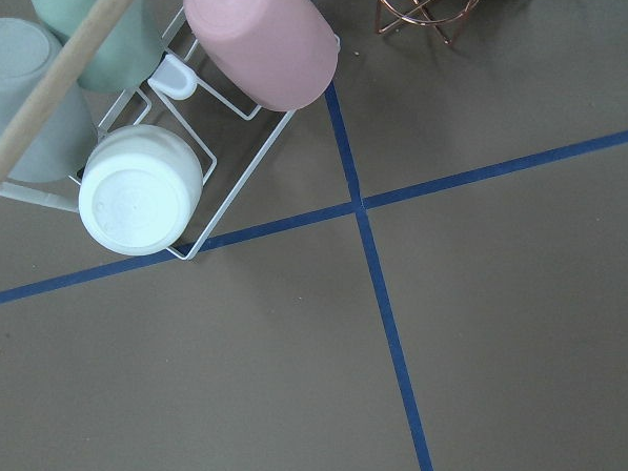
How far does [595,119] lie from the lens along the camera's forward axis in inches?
15.95

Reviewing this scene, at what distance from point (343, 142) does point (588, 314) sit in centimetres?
24.9

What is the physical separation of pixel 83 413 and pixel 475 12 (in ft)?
1.597

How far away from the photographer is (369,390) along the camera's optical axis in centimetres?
41.1

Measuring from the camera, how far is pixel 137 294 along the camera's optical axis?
430 millimetres

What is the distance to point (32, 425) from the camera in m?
0.433

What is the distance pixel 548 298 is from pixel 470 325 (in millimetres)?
67

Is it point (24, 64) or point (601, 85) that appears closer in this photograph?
point (24, 64)

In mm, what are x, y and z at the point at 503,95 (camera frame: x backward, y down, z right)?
(-412, -118, 159)

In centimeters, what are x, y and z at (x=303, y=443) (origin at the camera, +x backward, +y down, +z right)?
(-41.3, 17.6, -0.9)

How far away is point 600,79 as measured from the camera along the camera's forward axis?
1.333ft

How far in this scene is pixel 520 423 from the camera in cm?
40.0

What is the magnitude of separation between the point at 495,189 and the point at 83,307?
37.1 centimetres

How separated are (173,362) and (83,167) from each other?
7.00 inches

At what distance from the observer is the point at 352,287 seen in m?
0.416

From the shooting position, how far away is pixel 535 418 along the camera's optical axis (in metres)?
0.399

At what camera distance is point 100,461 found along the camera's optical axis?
0.427m

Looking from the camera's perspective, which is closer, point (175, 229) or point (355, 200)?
point (175, 229)

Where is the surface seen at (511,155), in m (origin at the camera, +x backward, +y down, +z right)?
(-0.409, -0.067, 0.166)

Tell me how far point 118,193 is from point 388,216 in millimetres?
227
